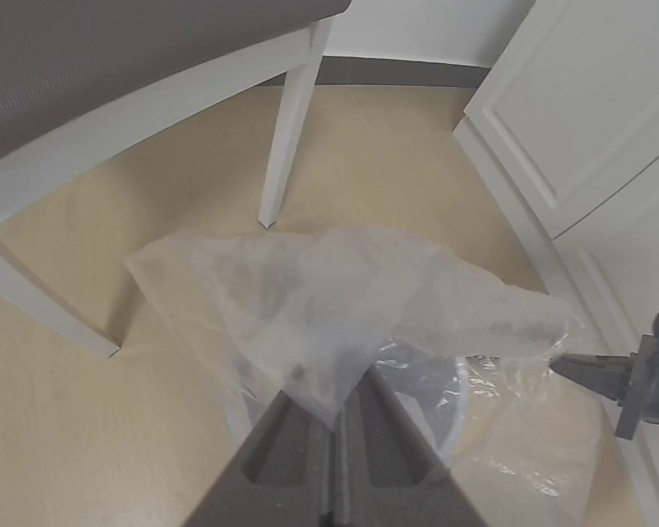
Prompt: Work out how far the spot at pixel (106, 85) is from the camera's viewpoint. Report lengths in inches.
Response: Approx. 5.1 in.

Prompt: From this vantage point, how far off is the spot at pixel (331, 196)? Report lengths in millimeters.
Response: Approx. 674 mm.

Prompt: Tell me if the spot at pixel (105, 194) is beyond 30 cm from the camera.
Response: Yes.

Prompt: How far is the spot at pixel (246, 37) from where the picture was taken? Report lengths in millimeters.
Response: Approx. 179 mm.

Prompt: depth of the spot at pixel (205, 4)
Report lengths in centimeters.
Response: Approx. 15.7 cm.

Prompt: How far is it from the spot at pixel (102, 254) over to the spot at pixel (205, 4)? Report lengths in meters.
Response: Approx. 0.477 m.

